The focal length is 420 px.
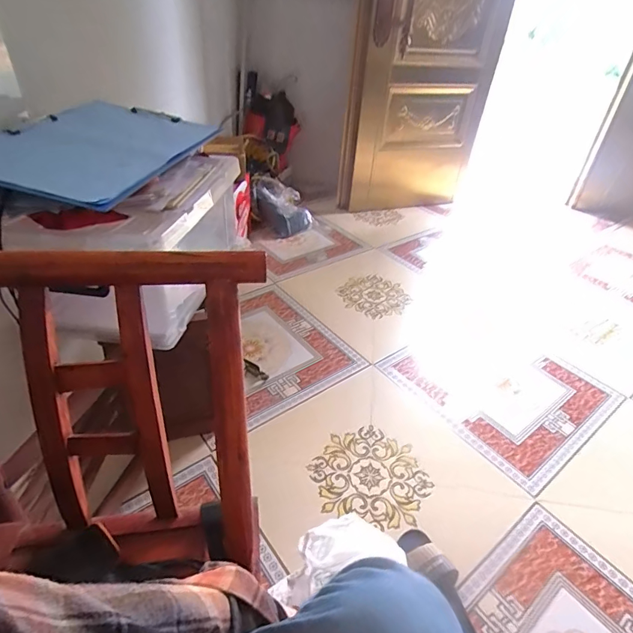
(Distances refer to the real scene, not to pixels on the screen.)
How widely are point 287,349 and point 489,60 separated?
5.873 feet

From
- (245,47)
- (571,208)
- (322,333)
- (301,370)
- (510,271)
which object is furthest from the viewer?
(571,208)

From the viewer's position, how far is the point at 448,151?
2.176 metres

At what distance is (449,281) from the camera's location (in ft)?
5.859

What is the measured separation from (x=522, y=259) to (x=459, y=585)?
159.5cm

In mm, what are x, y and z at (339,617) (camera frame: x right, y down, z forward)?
(15, 195, 272)

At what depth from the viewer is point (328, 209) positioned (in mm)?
2232

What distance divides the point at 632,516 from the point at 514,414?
1.128 feet

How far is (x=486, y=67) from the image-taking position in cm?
204.0

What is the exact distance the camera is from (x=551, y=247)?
209.6cm

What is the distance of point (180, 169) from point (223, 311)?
0.417 m

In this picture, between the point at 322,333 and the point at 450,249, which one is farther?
the point at 450,249

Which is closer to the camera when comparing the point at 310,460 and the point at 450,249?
the point at 310,460

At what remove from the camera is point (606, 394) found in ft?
4.318

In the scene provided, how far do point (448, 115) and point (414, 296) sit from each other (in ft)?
3.203

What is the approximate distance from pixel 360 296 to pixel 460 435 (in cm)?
64.9

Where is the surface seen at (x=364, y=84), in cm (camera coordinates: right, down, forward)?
(20.3, -97.3, 175.6)

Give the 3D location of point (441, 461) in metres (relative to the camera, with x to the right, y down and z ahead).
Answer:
(0.322, 0.375, 1.084)

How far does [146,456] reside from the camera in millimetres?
551

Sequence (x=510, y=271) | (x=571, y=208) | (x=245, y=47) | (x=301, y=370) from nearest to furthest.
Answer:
(x=301, y=370) → (x=245, y=47) → (x=510, y=271) → (x=571, y=208)

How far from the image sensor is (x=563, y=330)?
1591 mm

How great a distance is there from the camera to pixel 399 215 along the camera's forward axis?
218.1cm

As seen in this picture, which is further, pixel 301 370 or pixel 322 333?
pixel 322 333
